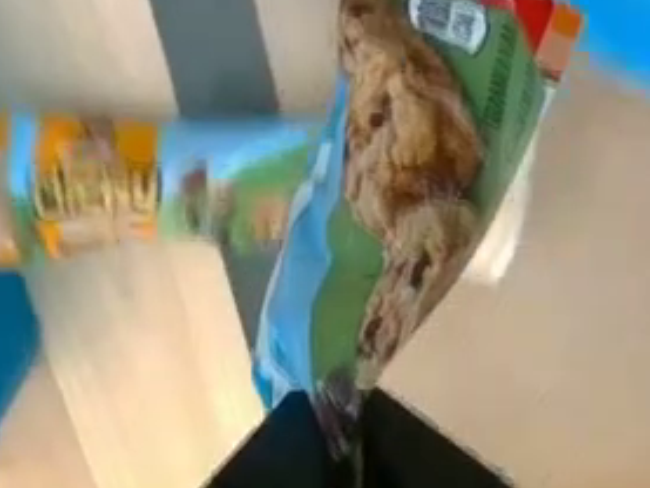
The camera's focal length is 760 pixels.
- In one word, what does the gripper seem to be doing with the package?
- Holding
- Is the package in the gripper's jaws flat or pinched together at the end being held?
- It is pinched together where the jaws hold it.
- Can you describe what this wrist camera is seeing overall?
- A dark gripper is holding a colorful snack wrapper with a picture of a cookie or bar on a green and blue background. Behind it, a blurry second wrapper lies on a light wood-like surface with a grey stripe. Patches of blue show at the edges of the view.
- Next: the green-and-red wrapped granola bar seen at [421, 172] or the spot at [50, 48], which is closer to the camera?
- The green-and-red wrapped granola bar seen at [421, 172].
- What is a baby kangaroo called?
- A joey
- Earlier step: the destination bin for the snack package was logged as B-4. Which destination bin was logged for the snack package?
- The destination bin was logged as B-4.
